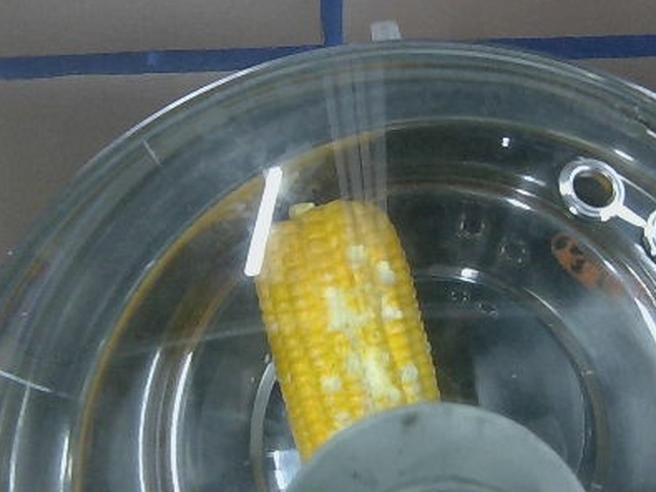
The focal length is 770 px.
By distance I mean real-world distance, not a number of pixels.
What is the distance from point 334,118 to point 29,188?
0.179 meters

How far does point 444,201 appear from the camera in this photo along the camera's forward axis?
258mm

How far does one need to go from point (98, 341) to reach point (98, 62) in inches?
6.62

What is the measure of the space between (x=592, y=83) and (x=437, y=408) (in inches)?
3.90

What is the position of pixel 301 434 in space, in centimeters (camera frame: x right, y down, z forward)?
(-0.8, 6.0, 24.3)

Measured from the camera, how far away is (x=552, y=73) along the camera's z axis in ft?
0.674

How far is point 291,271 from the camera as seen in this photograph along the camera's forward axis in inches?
9.35

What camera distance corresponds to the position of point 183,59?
13.55 inches

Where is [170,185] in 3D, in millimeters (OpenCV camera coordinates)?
(-42, -16, 213)

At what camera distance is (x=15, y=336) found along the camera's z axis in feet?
0.658

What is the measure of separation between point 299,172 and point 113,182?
5.6cm

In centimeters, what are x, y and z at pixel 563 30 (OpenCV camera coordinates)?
(10.3, -9.4, 33.5)

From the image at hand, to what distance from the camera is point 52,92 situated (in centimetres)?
34.7

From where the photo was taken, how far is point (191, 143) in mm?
209

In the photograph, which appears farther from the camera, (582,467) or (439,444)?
(582,467)

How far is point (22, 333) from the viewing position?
7.95 inches

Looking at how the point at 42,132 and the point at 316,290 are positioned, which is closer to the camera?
the point at 316,290

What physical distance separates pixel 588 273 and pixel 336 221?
90mm

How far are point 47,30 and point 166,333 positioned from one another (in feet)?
0.563

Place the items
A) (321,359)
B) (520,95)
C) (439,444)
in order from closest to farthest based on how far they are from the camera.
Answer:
(439,444) → (520,95) → (321,359)

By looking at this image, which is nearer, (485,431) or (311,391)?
(485,431)

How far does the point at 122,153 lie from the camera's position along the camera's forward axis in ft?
0.663

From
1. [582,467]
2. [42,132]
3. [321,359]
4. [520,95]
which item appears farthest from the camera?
[42,132]
